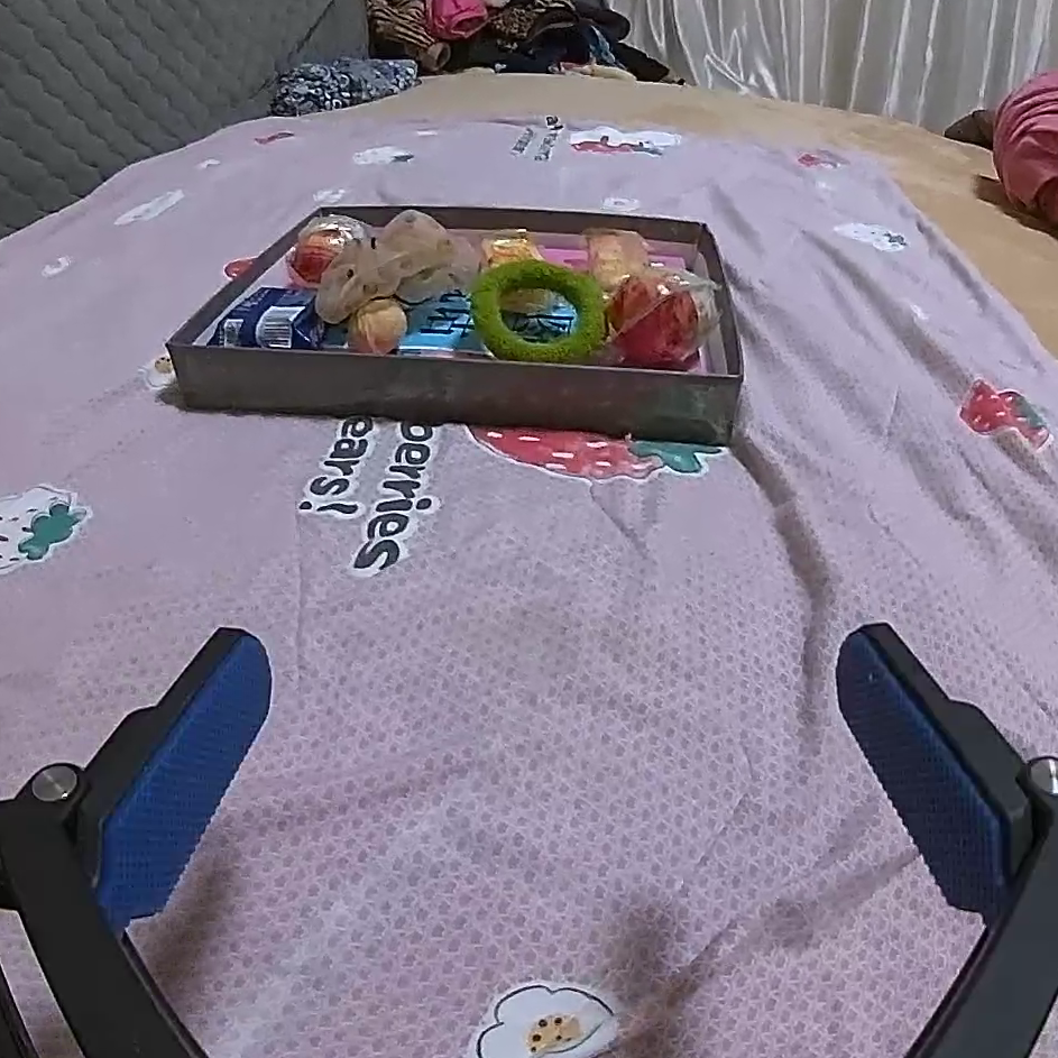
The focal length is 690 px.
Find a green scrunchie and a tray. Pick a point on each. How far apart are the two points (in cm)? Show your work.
Green scrunchie: pixel (505, 278), depth: about 37.7 cm
Tray: pixel (242, 380), depth: about 33.2 cm
Difference across the image: about 14.6 cm
Depth difference = 37.7 - 33.2 = 4.5 cm
Distance = sqrt(difference across the image^2 + depth difference^2) = sqrt(14.6^2 + 4.5^2) = 15.3 cm
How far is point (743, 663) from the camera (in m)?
0.20
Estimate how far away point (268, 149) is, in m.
0.77
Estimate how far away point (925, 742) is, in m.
0.08
